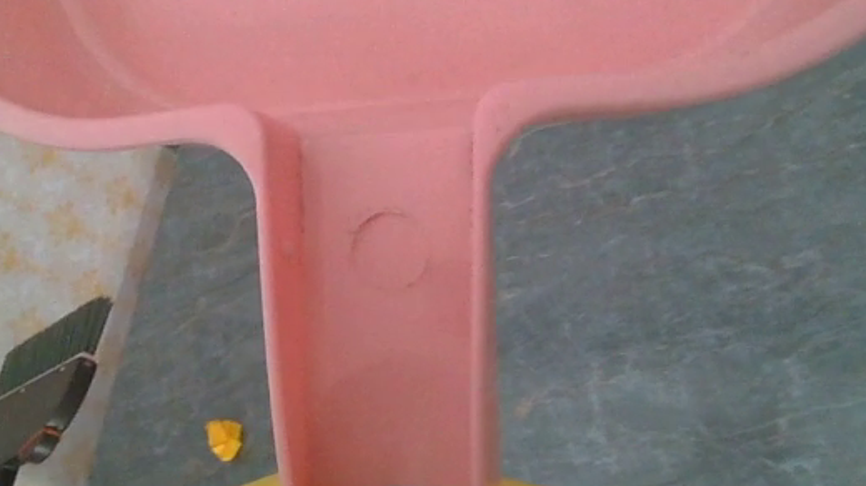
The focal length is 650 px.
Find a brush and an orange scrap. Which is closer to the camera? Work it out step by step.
Brush: pixel (29, 405), depth: about 45.4 cm
Orange scrap: pixel (223, 440), depth: about 68.2 cm
Depths: 45.4 < 68.2
Answer: brush
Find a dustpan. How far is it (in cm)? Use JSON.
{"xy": [372, 22], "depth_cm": 10.8}
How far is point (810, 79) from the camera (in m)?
0.55
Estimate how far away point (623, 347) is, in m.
0.54
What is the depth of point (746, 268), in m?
0.52
